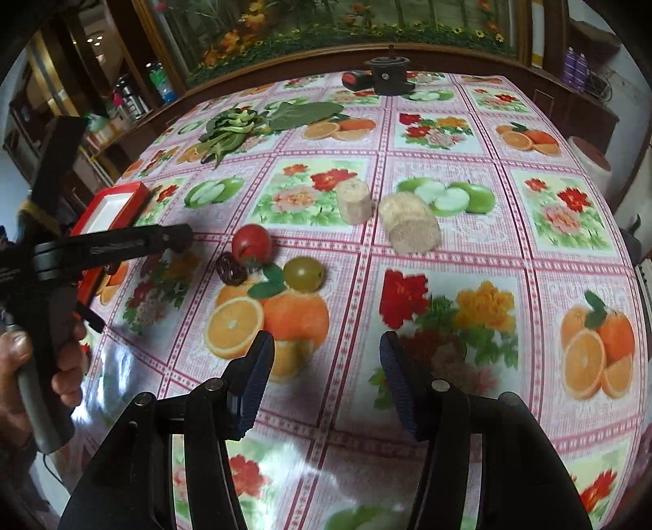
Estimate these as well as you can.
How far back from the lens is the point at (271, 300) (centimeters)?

16.7 cm.

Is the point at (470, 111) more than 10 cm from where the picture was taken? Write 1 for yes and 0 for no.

1

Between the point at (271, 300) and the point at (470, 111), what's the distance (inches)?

13.6 in.

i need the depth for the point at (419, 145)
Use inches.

8.9 in.

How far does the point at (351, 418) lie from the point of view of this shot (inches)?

4.6 in.

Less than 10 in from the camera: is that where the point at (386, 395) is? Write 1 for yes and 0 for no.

1

